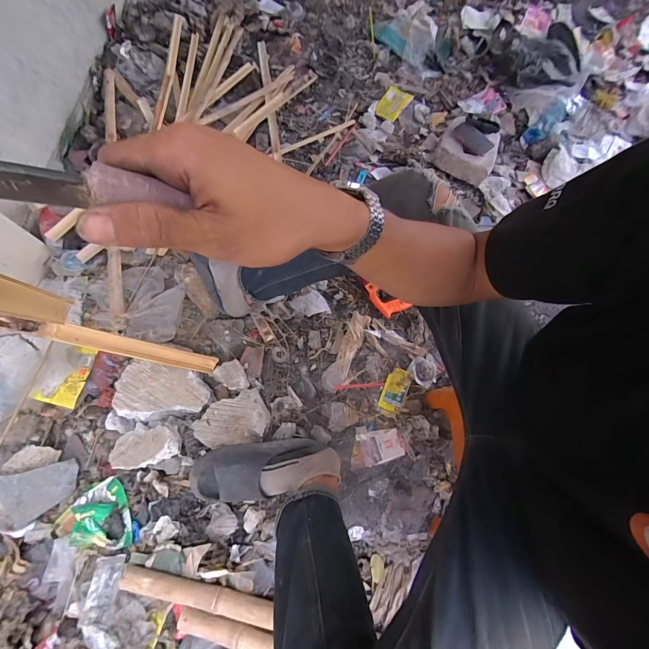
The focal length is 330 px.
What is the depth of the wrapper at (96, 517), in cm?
73.0
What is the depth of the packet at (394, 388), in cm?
81.8
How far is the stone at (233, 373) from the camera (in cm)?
79.6
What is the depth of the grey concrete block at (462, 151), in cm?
106.7
